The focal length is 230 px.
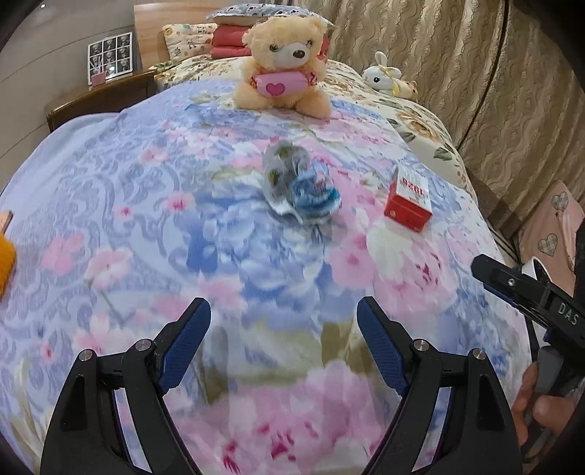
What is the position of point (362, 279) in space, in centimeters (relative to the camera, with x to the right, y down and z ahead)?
(6.3, 3.0, 16.7)

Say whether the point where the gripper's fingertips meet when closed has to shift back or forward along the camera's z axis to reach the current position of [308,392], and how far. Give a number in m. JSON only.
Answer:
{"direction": "back", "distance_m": 0.023}

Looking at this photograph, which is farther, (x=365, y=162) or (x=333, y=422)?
(x=365, y=162)

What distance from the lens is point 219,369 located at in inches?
4.30

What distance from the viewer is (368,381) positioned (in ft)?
0.38

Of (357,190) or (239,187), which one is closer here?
(239,187)

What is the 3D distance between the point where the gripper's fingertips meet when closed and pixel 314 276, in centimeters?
4.0

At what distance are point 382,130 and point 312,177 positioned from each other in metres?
0.35

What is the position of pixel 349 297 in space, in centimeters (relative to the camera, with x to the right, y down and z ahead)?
(4.9, 4.1, 15.4)

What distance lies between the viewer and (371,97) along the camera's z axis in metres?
0.62

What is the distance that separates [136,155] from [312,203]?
0.22m

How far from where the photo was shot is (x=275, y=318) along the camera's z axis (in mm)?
136

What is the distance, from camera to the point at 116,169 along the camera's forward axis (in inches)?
8.01

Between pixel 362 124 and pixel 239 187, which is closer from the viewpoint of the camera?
pixel 239 187

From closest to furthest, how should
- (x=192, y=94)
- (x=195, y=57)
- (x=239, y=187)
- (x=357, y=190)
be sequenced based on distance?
(x=239, y=187) < (x=357, y=190) < (x=192, y=94) < (x=195, y=57)

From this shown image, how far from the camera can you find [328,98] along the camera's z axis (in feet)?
1.20

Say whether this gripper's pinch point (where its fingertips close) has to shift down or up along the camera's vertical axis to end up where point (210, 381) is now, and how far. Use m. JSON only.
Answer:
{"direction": "down", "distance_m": 0.044}

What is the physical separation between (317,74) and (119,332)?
42.9 centimetres

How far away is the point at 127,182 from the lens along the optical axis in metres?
0.19

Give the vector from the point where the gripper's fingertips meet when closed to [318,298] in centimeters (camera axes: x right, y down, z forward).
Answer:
(2.6, 0.5, 2.0)

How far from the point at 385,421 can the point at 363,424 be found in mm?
16

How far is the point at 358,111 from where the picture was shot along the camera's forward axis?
46.9 cm

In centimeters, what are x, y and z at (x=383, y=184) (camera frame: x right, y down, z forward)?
(13.1, -7.1, 26.3)

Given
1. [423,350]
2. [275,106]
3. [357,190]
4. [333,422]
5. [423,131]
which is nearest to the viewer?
[423,350]

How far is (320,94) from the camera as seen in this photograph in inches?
13.80

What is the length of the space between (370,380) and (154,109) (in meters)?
0.49

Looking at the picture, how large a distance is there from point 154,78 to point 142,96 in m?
0.11
